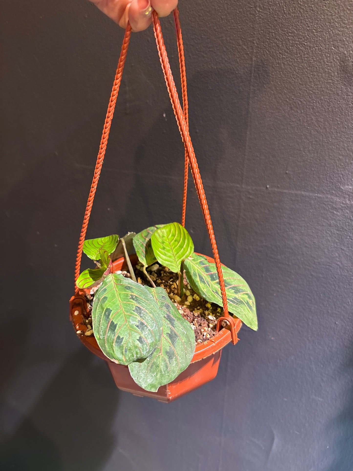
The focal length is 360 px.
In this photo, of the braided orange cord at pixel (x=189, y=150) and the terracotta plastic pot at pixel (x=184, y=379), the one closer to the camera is the braided orange cord.
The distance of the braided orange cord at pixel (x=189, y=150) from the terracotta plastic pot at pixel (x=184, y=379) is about 195 mm.
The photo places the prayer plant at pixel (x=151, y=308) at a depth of 277 mm.
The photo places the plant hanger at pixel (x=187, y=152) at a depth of 253 mm.
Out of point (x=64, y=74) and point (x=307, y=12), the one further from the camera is point (x=64, y=74).
